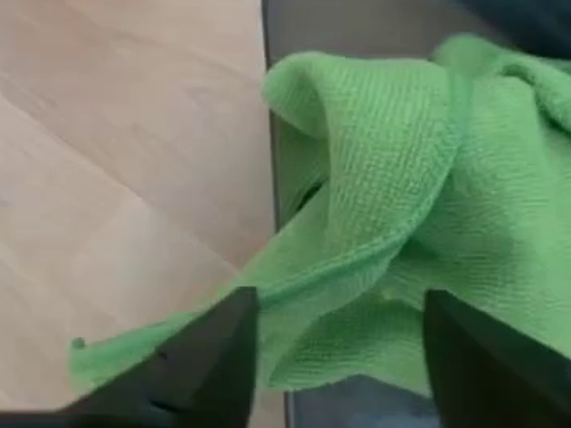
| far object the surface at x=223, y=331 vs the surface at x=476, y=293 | The surface at x=476, y=293. |
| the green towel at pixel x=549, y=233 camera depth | 14 centimetres. |
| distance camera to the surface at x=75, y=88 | 22 centimetres. |
